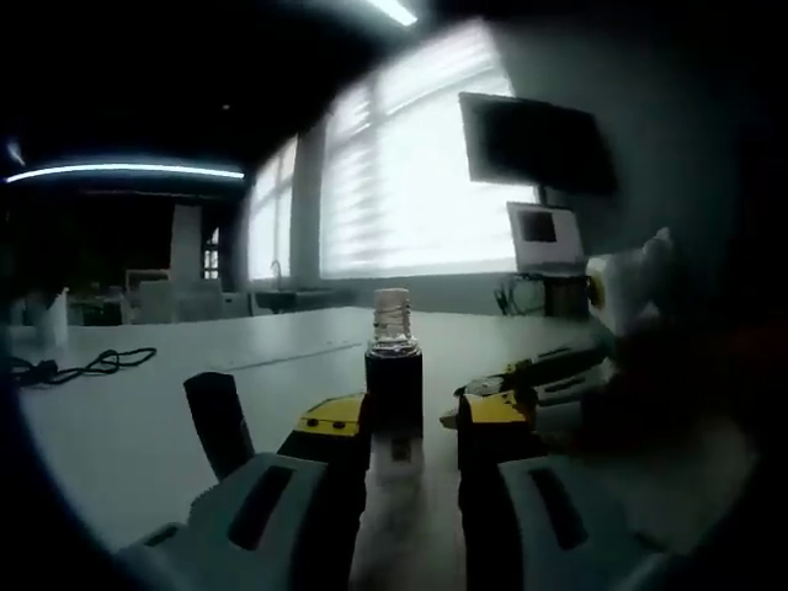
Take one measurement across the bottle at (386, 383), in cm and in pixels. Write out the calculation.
Actual span ≈ 2.7 cm
Edges: (367, 384), (421, 383)
Span in the image = √((421 - 367)² + (384 - 383)²) = 54 px
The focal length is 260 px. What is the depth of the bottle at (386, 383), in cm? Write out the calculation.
Depth = focal length × actual span / span in the image = 260 × 2.7 / 54 = 13.0 cm
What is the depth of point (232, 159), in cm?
275.7
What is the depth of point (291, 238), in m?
2.460
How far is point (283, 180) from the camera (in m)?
2.593
